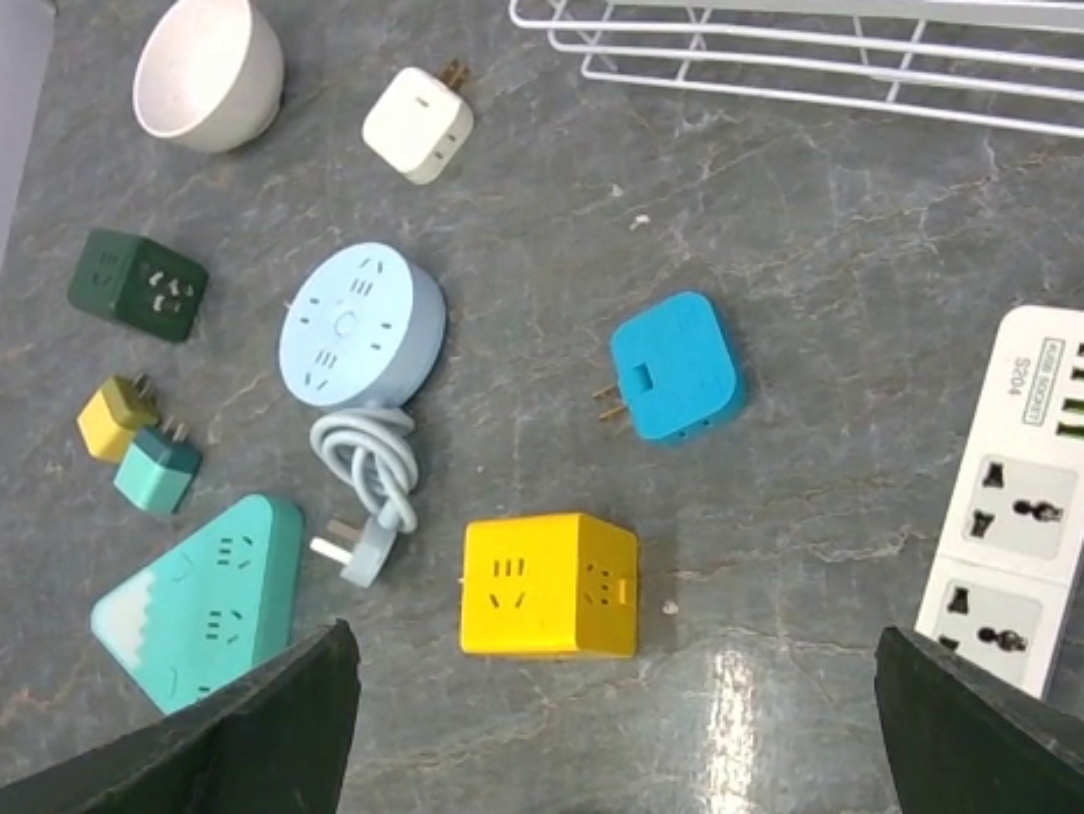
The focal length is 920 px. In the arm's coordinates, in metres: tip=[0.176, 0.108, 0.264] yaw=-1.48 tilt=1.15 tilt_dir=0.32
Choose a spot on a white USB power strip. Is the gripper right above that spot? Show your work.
White USB power strip: pixel (1001, 579)
Where the gripper would land: (906, 699)
Error right in the picture ~ 0.043 m
Error up in the picture ~ 0.041 m
Picture right, in the arm's axes = (cos(yaw), sin(yaw)) = (cos(-1.48), sin(-1.48)) = (0.091, -0.996)
Picture up, in the arm's axes = (-sin(yaw), cos(yaw)) = (0.996, 0.091)
Move = error right * picture right + error up * picture up = 0.043 * (0.091, -0.996) + 0.041 * (0.996, 0.091) = (0.045, -0.039) m
Target = tip + move = (0.176, 0.108) + (0.045, -0.039) = (0.221, 0.069) m
Distance to move = sqrt(0.045**2 + (-0.039)**2) = 0.060 m
Lined up (within 0.02 m)? 0.060 >= 0.02, so no
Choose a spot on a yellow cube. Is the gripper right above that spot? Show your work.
Yellow cube: pixel (551, 579)
Where the gripper would land: (906, 699)
Error right in the picture ~ -0.132 m
Error up in the picture ~ 0.052 m
Picture right, in the arm's axes = (cos(yaw), sin(yaw)) = (cos(-1.48), sin(-1.48)) = (0.091, -0.996)
Picture up, in the arm's axes = (-sin(yaw), cos(yaw)) = (0.996, 0.091)
Move = error right * picture right + error up * picture up = -0.132 * (0.091, -0.996) + 0.052 * (0.996, 0.091) = (0.040, 0.136) m
Target = tip + move = (0.176, 0.108) + (0.040, 0.136) = (0.216, 0.244) m
Distance to move = sqrt(0.040**2 + 0.136**2) = 0.142 m
Lined up (within 0.02 m)? 0.142 >= 0.02, so no
